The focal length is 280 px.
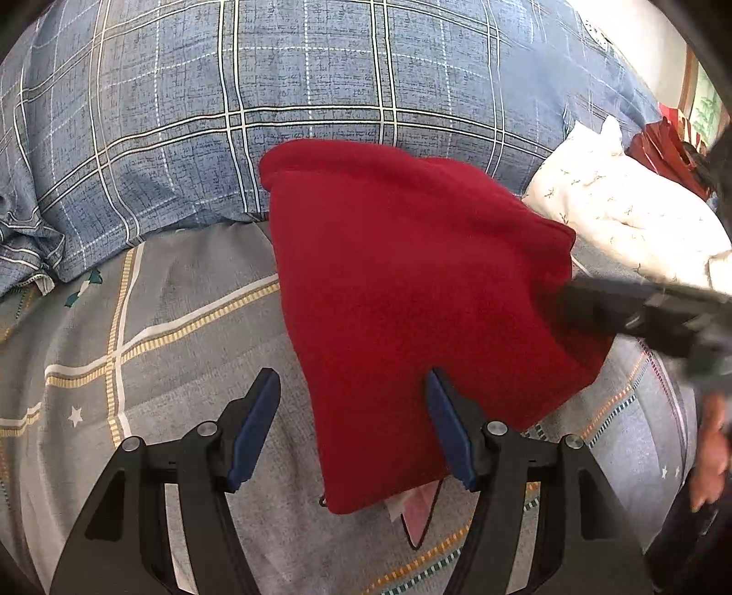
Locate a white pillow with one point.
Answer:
(618, 215)

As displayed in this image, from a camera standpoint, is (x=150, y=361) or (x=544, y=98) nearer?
(x=150, y=361)

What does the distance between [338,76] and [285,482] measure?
0.322 meters

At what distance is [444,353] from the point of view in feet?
0.403

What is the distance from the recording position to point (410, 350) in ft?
0.402

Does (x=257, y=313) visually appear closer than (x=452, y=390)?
No

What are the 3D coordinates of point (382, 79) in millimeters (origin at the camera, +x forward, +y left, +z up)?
(221, -31, 223)

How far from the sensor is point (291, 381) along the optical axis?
0.154m

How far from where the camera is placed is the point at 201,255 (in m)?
0.224

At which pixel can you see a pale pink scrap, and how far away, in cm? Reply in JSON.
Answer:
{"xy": [421, 508], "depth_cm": 10.8}

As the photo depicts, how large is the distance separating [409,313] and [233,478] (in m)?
0.102

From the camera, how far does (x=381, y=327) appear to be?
0.128 m

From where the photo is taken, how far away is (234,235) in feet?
0.818

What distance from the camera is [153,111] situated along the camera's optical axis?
170 millimetres

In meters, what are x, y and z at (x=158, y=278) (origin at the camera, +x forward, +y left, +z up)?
(0.199, 0.165, 0.018)

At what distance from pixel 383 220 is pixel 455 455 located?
0.436 feet

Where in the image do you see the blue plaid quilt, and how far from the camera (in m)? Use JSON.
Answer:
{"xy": [275, 115], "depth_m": 0.213}

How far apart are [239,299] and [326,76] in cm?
22.1

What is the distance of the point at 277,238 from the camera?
167mm

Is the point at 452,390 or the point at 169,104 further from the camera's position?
the point at 169,104
